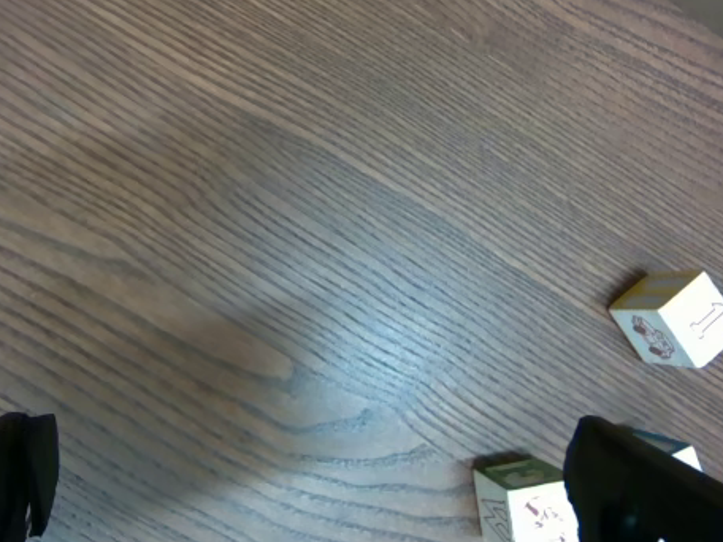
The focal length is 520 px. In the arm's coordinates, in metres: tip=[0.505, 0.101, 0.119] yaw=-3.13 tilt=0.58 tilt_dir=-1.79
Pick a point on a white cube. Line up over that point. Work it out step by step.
White cube: pixel (673, 314)
Spot straight below the gripper: (245, 374)
Offset right in the picture ~ 0.175 m
Offset up in the picture ~ 0.027 m
Picture right, in the arm's axes = (cos(yaw), sin(yaw)) = (cos(-3.13), sin(-3.13)) = (-1.000, -0.012)
Picture up, in the arm's axes = (-sin(yaw), cos(yaw)) = (0.012, -1.000)
Move = offset right * picture right + offset up * picture up = 0.175 * (-1.000, -0.012) + 0.027 * (0.012, -1.000) = (-0.175, -0.029) m
Target = tip + move = (0.505, 0.101) + (-0.175, -0.029) = (0.330, 0.072) m
Length of the move = sqrt((-0.175)**2 + (-0.029)**2) = 0.177 m
Already lined up (within 0.02 m)? 0.177 >= 0.02, so no
